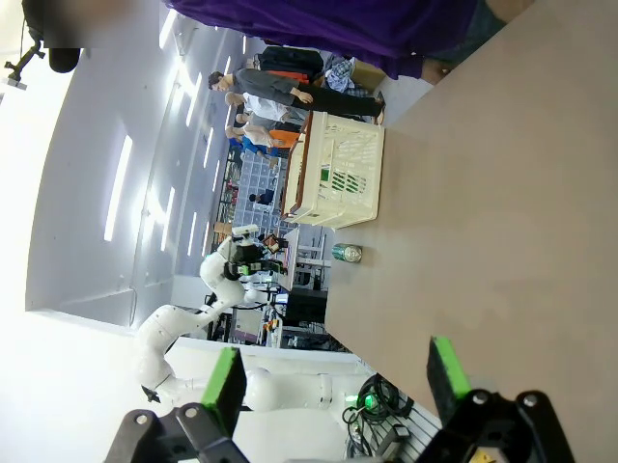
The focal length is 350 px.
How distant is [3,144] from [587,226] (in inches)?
96.76

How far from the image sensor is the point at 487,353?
0.388 metres

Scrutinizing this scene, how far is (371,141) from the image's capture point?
33.87 inches

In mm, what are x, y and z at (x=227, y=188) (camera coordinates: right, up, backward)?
(-1259, 931, -5973)

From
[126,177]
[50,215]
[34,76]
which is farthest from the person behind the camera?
[126,177]

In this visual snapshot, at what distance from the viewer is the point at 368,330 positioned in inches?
32.88

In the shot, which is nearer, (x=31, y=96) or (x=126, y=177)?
(x=31, y=96)

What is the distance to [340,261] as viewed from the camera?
1.203 meters

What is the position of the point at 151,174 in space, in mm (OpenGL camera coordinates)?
(-1733, 792, -3797)

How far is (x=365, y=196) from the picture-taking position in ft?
2.820

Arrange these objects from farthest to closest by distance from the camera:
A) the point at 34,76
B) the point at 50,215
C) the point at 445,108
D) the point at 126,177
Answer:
the point at 126,177 → the point at 50,215 → the point at 34,76 → the point at 445,108

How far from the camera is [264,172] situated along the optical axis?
584.8 cm

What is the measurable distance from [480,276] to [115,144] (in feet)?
10.645

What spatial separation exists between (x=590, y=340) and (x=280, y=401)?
2.855 feet

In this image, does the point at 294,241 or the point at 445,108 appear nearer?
the point at 445,108

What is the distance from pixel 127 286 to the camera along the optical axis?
345.4 centimetres

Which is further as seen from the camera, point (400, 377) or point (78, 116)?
point (78, 116)

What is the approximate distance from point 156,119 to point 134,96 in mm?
682

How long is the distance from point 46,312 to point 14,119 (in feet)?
4.250

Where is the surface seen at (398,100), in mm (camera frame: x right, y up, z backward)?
(899, 1290, -2943)

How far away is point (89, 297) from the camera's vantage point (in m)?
2.665

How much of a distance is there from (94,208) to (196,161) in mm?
3066

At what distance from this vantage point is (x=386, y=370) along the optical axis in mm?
684
